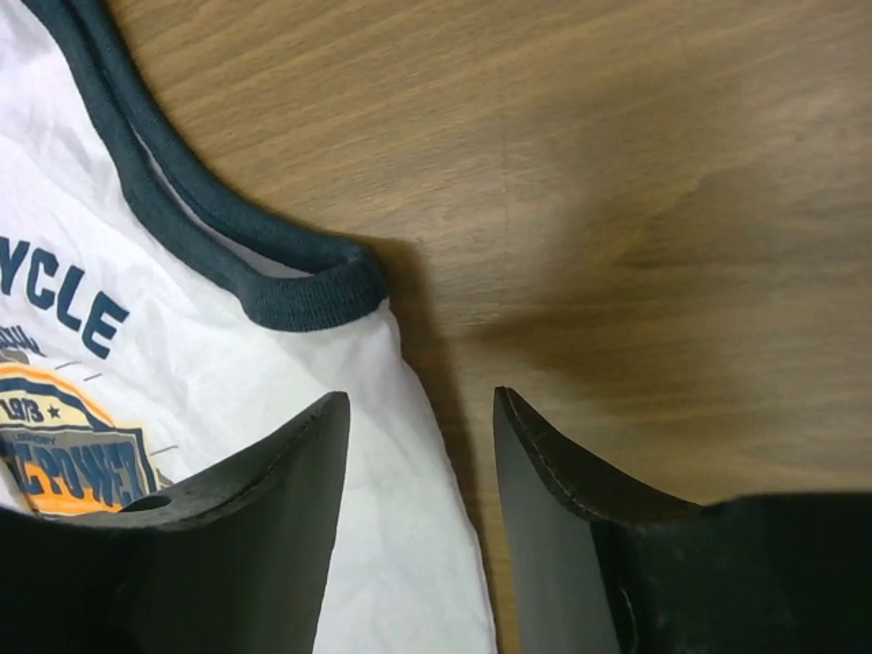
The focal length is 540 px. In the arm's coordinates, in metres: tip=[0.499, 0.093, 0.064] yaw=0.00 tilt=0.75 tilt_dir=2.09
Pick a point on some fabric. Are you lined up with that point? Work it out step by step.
Fabric: at (177, 320)
Spot straight below the gripper: (458, 371)
Offset right in the picture: about -0.122 m
Offset up in the picture: about 0.007 m
Picture right, in the arm's axes = (cos(yaw), sin(yaw)) = (cos(0.00), sin(0.00)) = (1.000, 0.000)
Picture up, in the arm's axes = (-sin(yaw), cos(yaw)) = (0.000, 1.000)
Move = offset right * picture right + offset up * picture up = -0.122 * (1.000, 0.000) + 0.007 * (0.000, 1.000) = (-0.122, 0.007) m
Target = tip + move = (0.499, 0.093) + (-0.122, 0.007) = (0.377, 0.100) m
Distance to move = sqrt((-0.122)^2 + 0.007^2) = 0.122 m
Lined up (within 0.02 m)? 0.122 >= 0.02, so no
